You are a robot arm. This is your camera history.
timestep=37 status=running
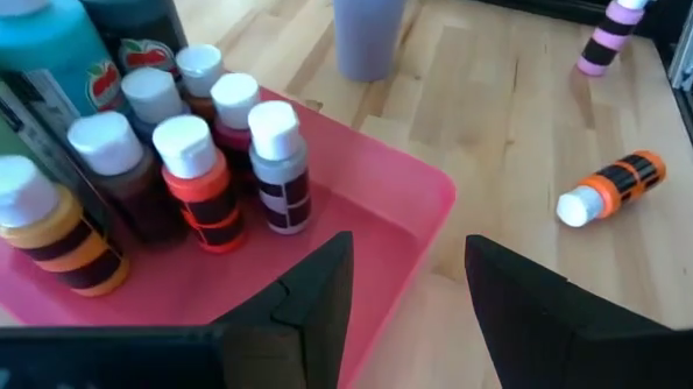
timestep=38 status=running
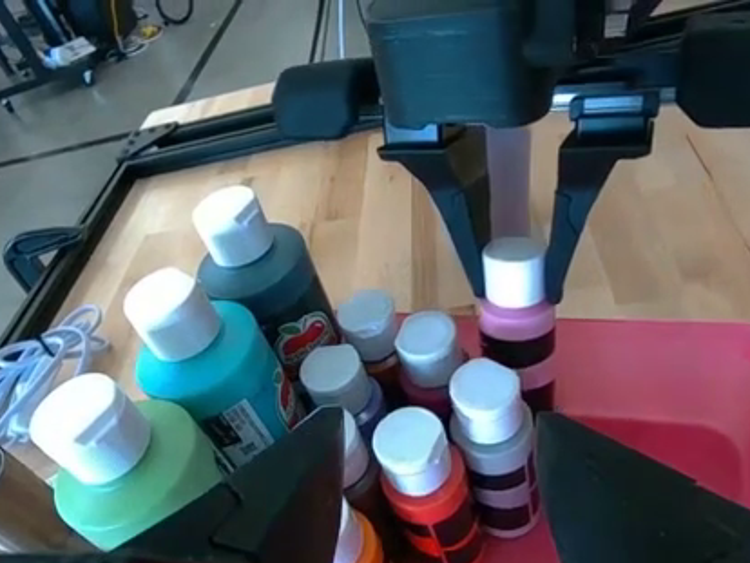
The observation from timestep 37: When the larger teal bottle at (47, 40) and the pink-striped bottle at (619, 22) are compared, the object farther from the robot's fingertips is the pink-striped bottle.
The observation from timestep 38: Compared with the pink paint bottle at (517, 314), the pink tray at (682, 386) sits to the right in the photo.
